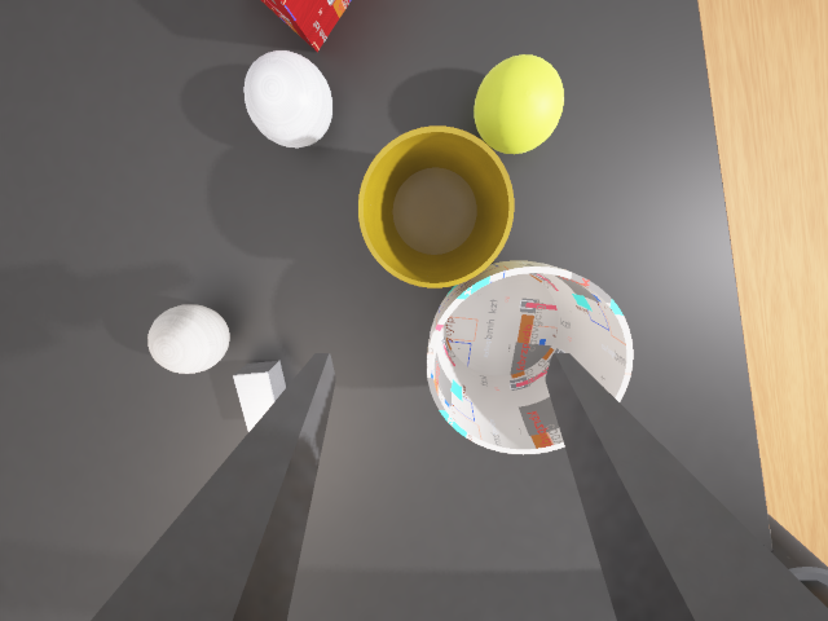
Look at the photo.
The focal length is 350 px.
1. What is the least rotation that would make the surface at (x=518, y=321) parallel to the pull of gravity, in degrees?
90
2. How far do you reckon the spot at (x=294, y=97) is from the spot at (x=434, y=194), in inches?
4.4
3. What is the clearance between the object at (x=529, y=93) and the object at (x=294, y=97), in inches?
3.8
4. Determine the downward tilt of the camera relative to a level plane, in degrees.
75
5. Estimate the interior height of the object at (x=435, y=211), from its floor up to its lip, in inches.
3.4
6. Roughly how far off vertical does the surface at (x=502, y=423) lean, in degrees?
3
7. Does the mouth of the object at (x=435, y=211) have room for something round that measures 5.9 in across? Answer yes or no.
No.
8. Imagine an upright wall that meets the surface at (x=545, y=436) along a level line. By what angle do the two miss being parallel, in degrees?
1
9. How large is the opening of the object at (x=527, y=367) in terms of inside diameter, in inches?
4.6
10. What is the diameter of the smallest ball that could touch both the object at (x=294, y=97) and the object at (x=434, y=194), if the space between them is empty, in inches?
2.2
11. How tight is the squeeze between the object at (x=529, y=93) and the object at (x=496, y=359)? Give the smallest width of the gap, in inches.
2.8
